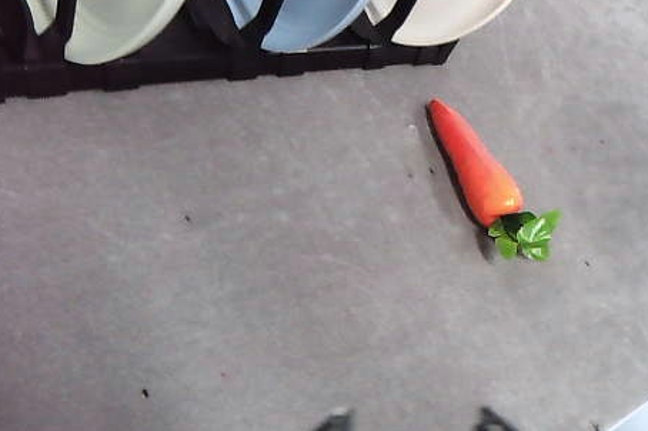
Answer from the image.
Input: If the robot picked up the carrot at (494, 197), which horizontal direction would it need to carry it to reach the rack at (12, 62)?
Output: left
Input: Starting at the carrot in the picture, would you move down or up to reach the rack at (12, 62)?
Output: up
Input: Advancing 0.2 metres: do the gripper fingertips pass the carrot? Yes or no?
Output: No.
